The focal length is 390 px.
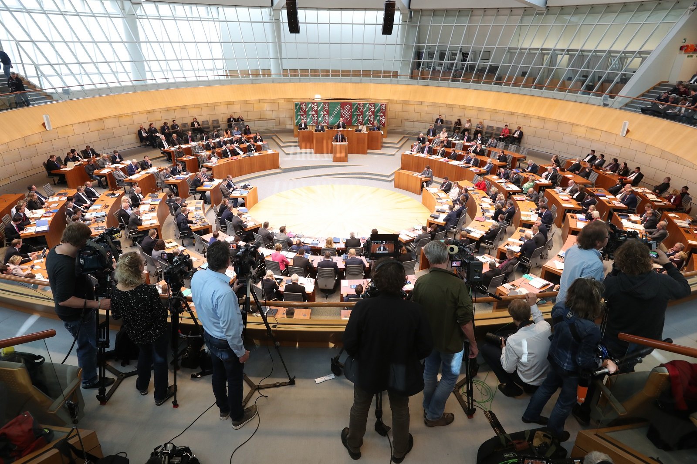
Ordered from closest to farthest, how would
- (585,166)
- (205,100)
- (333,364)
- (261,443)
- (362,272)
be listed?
(261,443) < (333,364) < (362,272) < (585,166) < (205,100)

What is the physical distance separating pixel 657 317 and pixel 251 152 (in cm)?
1721

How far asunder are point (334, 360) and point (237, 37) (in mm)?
24385

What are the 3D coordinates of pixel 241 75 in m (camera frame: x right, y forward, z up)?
(-6.67, 24.27, 9.72)

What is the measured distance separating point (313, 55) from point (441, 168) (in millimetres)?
12783

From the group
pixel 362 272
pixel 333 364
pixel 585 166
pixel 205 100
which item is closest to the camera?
pixel 333 364

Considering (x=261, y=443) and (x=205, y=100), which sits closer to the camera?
(x=261, y=443)

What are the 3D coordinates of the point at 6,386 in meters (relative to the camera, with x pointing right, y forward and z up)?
(-2.54, 2.90, -1.14)

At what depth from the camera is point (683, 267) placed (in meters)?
8.86

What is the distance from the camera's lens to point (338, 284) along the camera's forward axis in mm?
9648

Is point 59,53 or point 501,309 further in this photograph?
point 59,53

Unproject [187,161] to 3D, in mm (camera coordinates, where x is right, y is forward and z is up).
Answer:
(-7000, 17047, 3087)

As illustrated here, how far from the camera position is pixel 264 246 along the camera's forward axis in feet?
36.1

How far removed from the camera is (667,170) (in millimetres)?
14297

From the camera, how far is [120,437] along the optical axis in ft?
11.6

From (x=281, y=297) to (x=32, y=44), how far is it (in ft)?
55.7

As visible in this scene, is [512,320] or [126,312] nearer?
[126,312]

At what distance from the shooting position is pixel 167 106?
19.1 metres

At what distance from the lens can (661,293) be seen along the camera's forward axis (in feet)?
11.6

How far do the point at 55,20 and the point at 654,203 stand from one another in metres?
24.1

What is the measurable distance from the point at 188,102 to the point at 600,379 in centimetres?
2115

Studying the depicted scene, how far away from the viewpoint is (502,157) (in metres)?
17.3

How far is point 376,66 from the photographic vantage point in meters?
25.4
